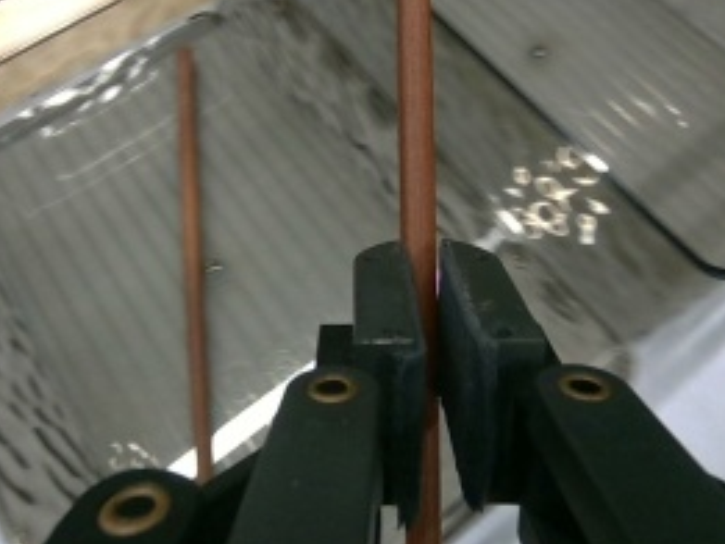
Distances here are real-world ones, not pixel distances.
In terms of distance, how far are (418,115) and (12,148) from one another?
25.5 cm

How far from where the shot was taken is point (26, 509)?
16.1cm

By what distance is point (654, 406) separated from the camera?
226 millimetres

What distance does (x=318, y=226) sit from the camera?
25.8 cm

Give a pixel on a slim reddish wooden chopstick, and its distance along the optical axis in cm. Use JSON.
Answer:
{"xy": [415, 84], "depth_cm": 9.5}

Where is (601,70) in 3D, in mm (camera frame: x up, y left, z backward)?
(98, -116, -285)

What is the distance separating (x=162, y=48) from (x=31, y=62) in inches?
2.34

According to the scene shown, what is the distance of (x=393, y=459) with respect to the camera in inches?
2.95

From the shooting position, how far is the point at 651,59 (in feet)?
0.939

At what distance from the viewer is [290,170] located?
0.882 ft

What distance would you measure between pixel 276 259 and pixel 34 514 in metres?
0.125

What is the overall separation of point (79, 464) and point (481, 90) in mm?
192

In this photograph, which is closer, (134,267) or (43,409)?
(43,409)

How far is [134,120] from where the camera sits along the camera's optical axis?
0.283 meters

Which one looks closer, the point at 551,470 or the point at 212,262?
the point at 551,470

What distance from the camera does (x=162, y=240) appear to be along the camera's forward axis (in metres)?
0.258

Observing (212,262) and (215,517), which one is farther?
(212,262)

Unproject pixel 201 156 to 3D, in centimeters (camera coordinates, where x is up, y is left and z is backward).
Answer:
(5.3, 7.3, -27.4)
